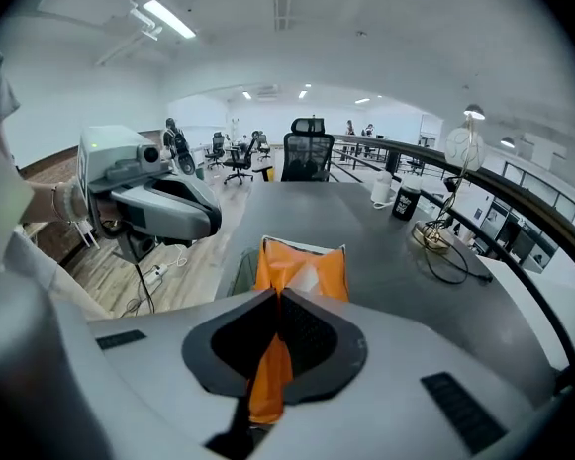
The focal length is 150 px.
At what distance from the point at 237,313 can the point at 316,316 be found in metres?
0.04

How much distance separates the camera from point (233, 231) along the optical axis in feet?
5.75

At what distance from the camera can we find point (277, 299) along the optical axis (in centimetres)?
10.6

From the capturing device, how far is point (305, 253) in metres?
0.13

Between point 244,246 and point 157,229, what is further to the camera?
point 244,246

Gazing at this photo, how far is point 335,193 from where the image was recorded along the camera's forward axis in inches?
26.82

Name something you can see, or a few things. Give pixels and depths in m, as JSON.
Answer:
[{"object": "orange tissue pack", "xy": [304, 266], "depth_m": 0.123}]

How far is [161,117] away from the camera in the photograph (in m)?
2.45

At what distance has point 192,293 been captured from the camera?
1101 mm

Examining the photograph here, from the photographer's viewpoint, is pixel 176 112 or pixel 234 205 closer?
pixel 234 205

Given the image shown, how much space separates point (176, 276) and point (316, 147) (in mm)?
1842

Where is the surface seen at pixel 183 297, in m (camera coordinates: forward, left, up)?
(1.061, 0.870, -0.588)

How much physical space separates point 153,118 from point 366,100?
5.65 meters

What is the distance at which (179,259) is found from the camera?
138.0 cm

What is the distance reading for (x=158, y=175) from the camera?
129 millimetres

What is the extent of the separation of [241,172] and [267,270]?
3.70 metres

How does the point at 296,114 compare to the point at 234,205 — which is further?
the point at 296,114

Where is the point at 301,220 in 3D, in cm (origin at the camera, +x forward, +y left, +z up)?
(49.2, -4.6, 3.3)
